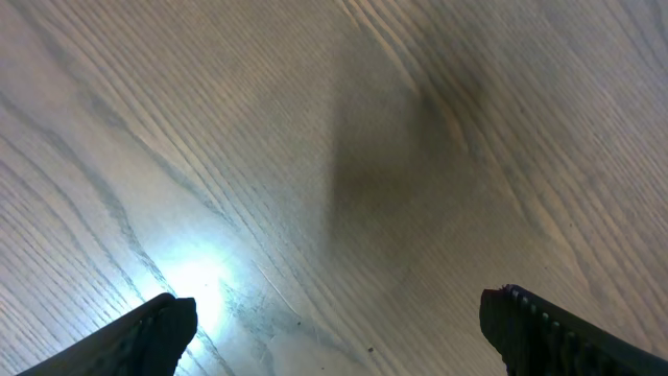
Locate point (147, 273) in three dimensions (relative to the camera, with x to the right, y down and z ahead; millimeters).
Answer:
(-141, 63, 251)

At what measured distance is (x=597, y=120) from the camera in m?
0.30

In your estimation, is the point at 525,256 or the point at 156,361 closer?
the point at 156,361

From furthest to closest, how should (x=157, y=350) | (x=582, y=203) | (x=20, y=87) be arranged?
(x=582, y=203) > (x=20, y=87) > (x=157, y=350)

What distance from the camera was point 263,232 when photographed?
26.2 cm

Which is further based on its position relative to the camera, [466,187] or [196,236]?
[466,187]

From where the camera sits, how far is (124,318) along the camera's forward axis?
0.07 meters

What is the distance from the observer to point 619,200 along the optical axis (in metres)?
0.30

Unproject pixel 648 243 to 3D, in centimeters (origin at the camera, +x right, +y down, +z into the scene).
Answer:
(27.9, 4.9, 30.0)

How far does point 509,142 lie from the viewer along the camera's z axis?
0.950 feet

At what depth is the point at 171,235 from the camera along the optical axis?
0.833 ft

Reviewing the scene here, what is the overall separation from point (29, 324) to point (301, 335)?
0.19m

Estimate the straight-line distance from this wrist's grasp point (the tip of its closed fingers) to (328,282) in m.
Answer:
0.17

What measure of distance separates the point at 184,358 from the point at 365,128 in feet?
0.74

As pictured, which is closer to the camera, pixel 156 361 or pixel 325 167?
pixel 156 361

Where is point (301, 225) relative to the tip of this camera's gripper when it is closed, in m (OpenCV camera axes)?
(-0.027, -0.005, 0.170)

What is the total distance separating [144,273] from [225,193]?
8.3 cm

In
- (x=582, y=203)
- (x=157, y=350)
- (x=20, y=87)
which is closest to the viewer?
(x=157, y=350)

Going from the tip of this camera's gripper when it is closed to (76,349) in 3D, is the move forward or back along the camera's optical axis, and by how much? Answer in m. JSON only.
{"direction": "back", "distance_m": 0.034}

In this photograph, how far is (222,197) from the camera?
0.26m

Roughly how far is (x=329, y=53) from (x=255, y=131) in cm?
8.7

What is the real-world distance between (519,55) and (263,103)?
0.739 feet

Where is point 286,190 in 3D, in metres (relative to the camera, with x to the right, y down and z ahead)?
(-0.039, 0.002, 0.265)

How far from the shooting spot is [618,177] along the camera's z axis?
0.30 metres

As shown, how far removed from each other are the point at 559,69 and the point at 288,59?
0.24 meters

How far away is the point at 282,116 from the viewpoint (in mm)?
267

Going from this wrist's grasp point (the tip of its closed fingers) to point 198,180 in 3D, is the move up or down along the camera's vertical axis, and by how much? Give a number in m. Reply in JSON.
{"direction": "up", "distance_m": 0.040}
